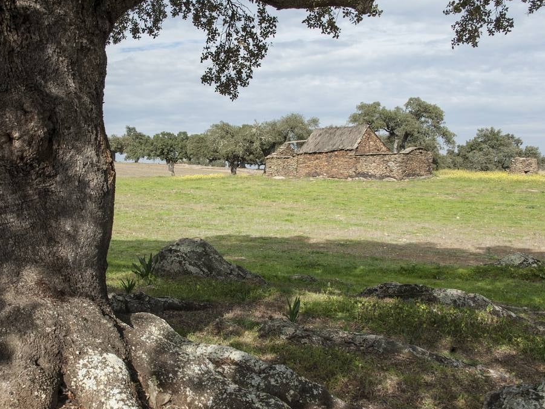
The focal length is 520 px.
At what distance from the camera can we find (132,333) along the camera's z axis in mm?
4433

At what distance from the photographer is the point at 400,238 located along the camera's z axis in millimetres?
22870

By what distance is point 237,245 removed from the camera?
1925 cm

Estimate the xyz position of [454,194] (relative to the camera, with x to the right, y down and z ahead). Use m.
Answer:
(13.02, -0.67, 38.84)

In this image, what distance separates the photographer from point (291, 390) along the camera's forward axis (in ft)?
14.6

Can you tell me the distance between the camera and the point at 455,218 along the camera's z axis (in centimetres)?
2965

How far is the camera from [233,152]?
235ft

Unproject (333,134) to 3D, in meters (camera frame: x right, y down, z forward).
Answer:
(6.21, -7.16, 54.75)

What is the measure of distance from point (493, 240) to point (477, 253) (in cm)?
375

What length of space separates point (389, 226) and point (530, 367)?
20.0 metres

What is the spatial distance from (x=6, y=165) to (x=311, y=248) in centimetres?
1567

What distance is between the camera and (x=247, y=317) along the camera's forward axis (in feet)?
24.3

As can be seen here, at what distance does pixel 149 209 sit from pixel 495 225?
1915 cm

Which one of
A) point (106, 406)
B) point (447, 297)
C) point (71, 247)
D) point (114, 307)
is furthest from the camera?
point (447, 297)

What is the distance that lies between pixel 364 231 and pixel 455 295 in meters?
15.7

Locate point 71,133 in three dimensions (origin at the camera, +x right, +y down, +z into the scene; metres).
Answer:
(-1.67, -0.59, 4.23)

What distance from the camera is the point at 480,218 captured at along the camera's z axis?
97.4ft

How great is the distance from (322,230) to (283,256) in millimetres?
7906

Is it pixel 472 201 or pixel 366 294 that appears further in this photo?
pixel 472 201

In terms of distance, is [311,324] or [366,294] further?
[366,294]

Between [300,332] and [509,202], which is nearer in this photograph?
[300,332]

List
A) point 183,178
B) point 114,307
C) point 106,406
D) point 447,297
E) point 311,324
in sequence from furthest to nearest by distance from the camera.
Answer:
point 183,178
point 447,297
point 311,324
point 114,307
point 106,406

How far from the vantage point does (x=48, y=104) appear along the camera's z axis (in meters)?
4.10
